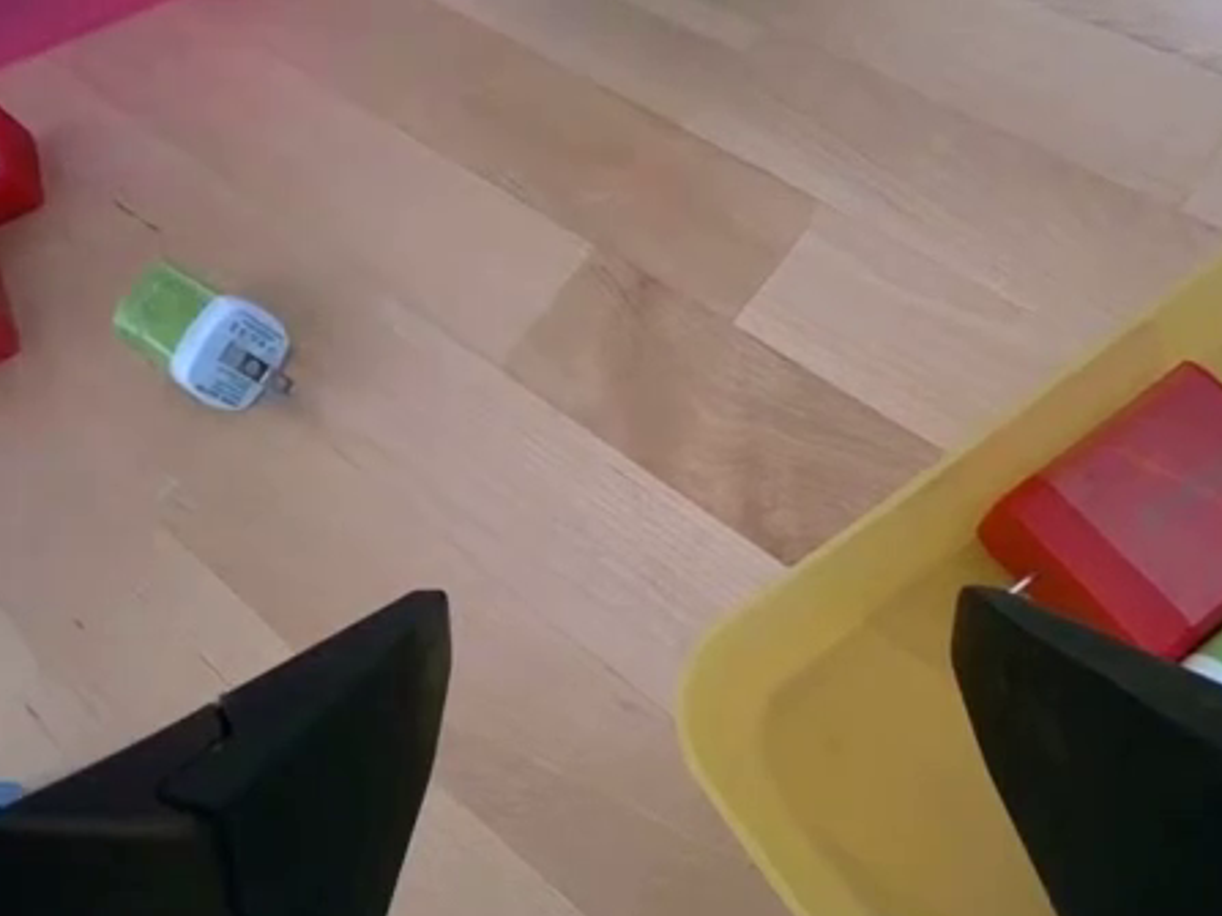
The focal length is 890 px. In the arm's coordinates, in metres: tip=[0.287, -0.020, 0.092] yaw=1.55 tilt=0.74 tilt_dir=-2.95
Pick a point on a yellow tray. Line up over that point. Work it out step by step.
Yellow tray: pixel (857, 671)
Where the gripper would land: (764, 721)
Gap right in the picture ~ 0.022 m
Gap up in the picture ~ 0.011 m
Picture right, in the arm's axes = (cos(yaw), sin(yaw)) = (cos(1.55), sin(1.55)) = (0.021, 1.000)
Picture up, in the arm's axes = (-sin(yaw), cos(yaw)) = (-1.000, 0.021)
Move = gap right * picture right + gap up * picture up = 0.022 * (0.021, 1.000) + 0.011 * (-1.000, 0.021) = (-0.011, 0.022) m
New position = tip + move = (0.287, -0.020) + (-0.011, 0.022) = (0.276, 0.002) m
Length of the move = sqrt((-0.011)**2 + 0.022**2) = 0.025 m
Lined up already (within 0.02 m)? 0.025 >= 0.02, so no
